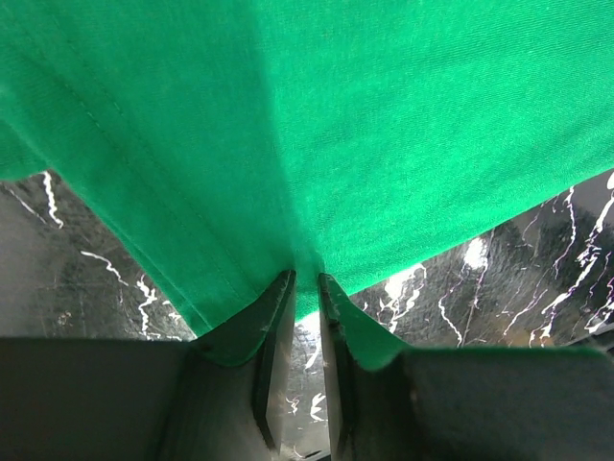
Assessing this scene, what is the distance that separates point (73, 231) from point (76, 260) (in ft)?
0.037

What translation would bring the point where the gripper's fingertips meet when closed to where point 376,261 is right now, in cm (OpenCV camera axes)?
(3.0, -0.8, 0.5)

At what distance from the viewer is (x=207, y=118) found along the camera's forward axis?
10.5cm

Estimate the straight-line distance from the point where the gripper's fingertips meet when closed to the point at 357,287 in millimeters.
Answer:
25

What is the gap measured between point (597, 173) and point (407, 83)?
0.362 ft

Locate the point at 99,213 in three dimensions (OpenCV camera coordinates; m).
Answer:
(-0.060, -0.006, 0.106)

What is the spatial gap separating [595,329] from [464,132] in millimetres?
286

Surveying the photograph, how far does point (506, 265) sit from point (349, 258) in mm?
106

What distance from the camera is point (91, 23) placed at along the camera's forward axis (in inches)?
3.25

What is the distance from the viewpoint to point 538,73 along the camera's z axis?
0.417ft

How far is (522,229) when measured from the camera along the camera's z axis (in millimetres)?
187

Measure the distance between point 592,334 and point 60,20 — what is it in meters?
0.404

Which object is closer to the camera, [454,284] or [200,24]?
[200,24]

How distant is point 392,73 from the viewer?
4.45 inches

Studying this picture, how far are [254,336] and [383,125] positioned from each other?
79 millimetres

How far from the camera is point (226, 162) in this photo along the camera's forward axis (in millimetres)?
114

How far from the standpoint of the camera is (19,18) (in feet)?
0.259

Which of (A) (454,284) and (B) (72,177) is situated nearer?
(B) (72,177)

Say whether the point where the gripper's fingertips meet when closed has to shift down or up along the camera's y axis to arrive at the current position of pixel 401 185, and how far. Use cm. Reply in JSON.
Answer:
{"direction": "up", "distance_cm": 3.7}

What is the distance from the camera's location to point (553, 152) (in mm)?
149

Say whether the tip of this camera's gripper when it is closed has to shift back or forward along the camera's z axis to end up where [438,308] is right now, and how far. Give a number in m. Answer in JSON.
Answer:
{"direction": "forward", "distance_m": 0.057}

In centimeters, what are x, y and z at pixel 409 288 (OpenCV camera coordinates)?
(5.0, 2.7, 18.5)

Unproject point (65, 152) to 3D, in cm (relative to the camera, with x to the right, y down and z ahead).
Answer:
(-6.2, -2.1, 9.4)

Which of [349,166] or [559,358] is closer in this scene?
[559,358]

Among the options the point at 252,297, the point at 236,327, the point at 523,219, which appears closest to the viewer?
the point at 236,327

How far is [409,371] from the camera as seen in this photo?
0.108ft

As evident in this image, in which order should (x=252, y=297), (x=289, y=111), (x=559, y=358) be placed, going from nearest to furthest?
(x=559, y=358) < (x=289, y=111) < (x=252, y=297)
